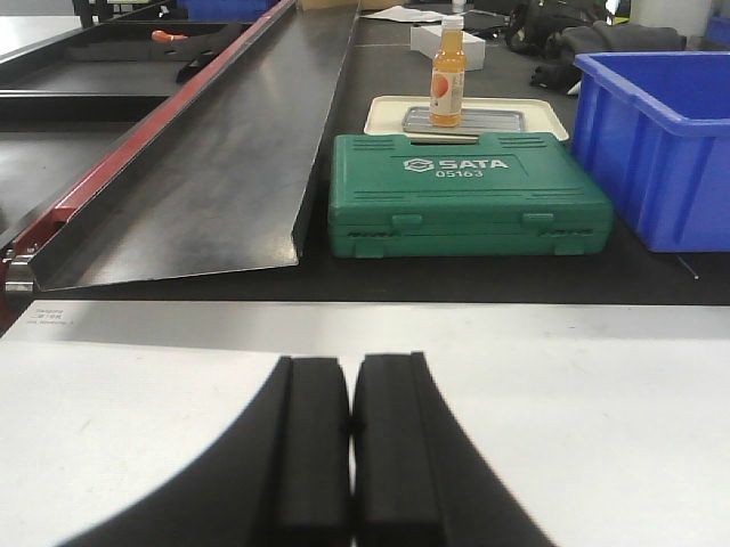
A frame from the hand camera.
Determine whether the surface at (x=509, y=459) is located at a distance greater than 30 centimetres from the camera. Yes
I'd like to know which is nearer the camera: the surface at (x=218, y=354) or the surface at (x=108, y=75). The surface at (x=218, y=354)
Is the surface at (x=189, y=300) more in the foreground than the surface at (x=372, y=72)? Yes
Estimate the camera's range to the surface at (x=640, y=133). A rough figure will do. About 71 centimetres
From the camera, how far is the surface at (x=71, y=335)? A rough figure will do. About 65 centimetres
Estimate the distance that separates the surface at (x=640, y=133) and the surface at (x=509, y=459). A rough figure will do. About 45 centimetres
